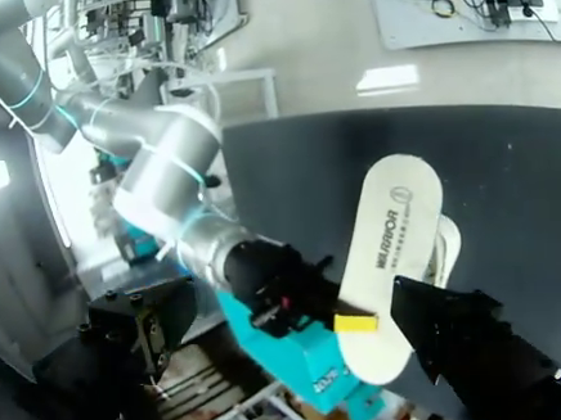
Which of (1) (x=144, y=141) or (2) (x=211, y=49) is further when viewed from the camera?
(2) (x=211, y=49)

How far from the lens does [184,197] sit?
33.3cm

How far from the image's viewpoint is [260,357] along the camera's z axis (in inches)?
30.65

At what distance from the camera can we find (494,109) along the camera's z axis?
0.728ft

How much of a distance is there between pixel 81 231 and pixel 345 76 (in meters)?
5.424

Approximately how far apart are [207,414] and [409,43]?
3367 mm

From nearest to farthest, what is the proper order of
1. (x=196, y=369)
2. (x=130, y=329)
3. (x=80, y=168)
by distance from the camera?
(x=130, y=329) < (x=196, y=369) < (x=80, y=168)

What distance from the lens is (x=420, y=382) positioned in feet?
1.520

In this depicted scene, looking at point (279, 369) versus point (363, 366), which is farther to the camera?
point (279, 369)

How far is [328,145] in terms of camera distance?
1.448 feet

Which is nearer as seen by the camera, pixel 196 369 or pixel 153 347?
pixel 153 347

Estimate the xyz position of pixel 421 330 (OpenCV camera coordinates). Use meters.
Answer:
(0.046, 0.041, 0.075)

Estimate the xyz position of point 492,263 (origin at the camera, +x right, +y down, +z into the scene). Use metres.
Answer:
(0.284, 0.081, 0.282)

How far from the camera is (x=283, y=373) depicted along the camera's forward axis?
706 mm

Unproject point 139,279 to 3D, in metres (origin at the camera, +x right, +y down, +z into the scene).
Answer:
(-0.932, 0.474, 1.594)

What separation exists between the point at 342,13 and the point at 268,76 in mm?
630

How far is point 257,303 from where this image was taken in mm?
264

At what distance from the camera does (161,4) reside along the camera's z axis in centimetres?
156.1

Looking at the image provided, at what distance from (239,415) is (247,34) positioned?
307.9cm

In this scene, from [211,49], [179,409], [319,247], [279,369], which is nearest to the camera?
[319,247]

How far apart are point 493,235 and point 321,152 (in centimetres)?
31.0

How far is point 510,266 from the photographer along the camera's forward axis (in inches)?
10.23

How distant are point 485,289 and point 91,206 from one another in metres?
5.706
